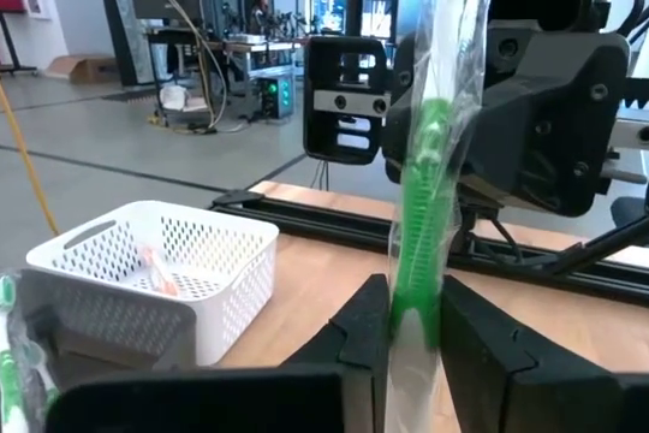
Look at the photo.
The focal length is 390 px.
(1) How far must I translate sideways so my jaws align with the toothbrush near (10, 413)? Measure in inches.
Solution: Left: 10.4 in
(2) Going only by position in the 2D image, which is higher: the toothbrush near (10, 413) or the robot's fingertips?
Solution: The robot's fingertips
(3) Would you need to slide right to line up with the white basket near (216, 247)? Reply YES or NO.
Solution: NO
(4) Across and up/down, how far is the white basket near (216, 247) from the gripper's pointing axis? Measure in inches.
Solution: Left: 7.9 in; down: 5.2 in
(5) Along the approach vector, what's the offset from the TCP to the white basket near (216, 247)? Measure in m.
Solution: Roughly 0.325 m
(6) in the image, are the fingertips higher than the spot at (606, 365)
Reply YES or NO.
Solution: YES
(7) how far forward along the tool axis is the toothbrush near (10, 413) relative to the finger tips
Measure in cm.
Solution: Roughly 10.9 cm
